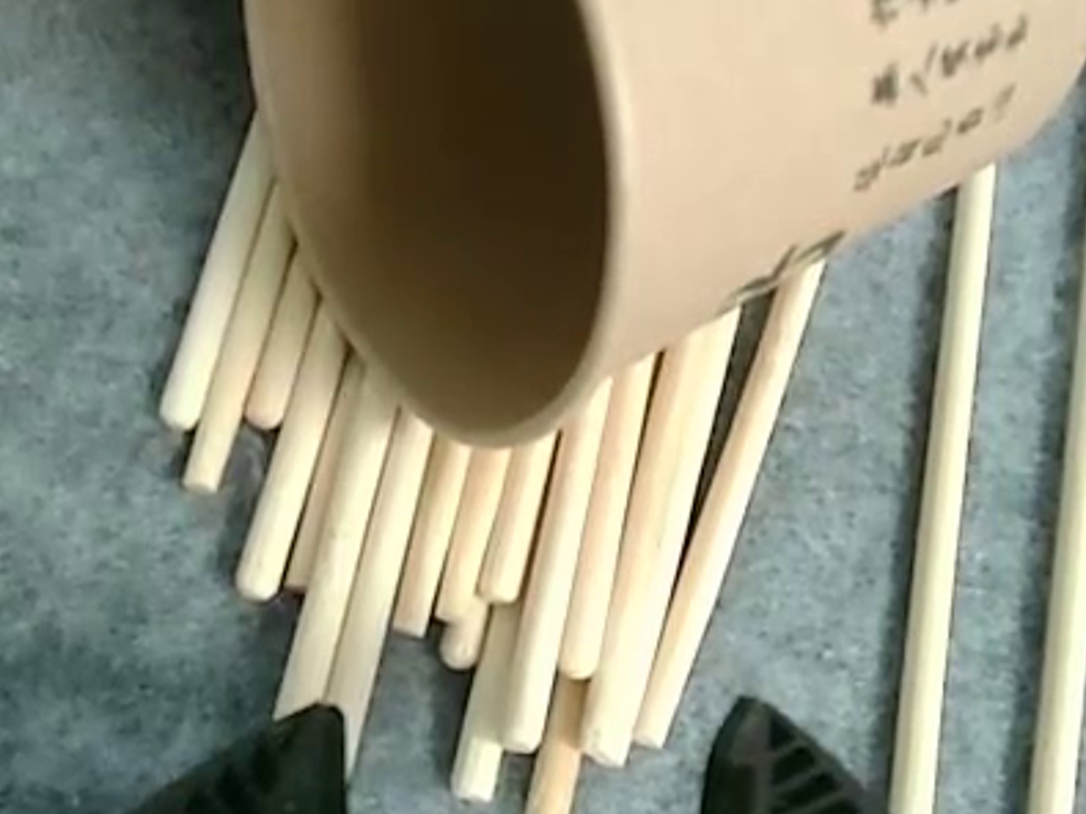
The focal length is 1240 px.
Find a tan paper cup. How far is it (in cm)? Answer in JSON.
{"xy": [702, 64], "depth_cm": 11.5}
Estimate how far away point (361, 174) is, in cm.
17.1
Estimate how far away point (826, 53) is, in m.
0.127
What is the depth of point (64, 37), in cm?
18.6
